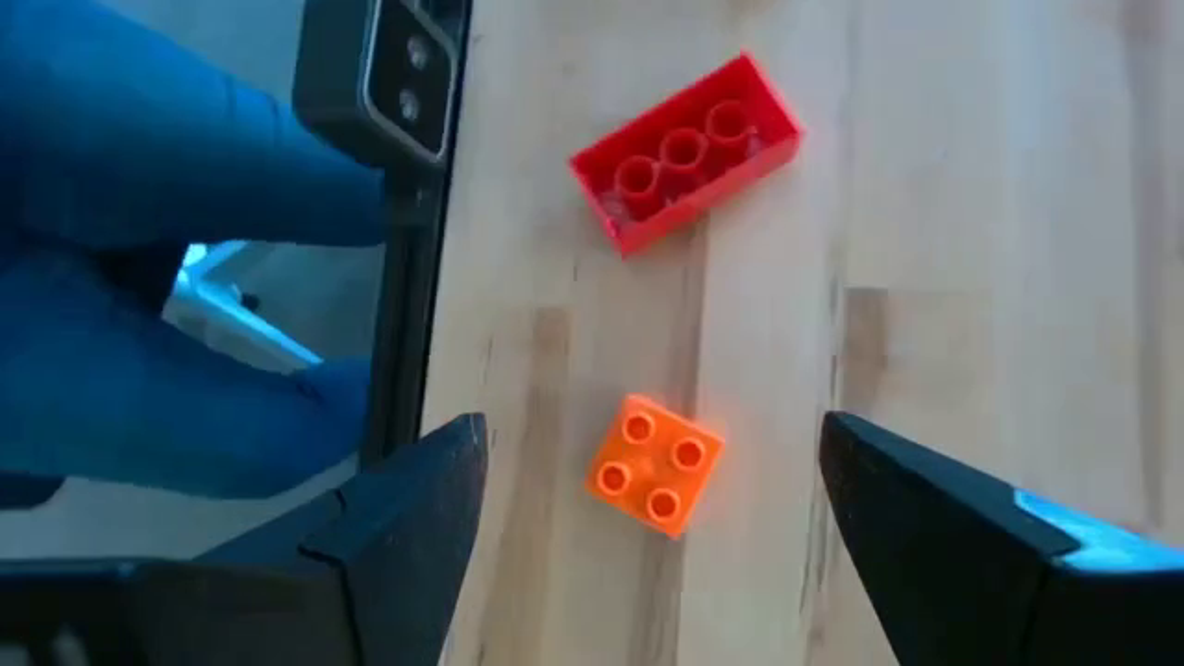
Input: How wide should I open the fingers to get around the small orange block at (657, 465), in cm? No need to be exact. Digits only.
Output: 3
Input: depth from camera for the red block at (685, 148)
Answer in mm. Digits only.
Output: 186
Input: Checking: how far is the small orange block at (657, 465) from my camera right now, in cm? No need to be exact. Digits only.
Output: 17
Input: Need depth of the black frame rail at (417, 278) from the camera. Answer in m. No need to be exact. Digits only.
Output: 0.22
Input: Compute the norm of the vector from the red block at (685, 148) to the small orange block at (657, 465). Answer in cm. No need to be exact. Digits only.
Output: 10
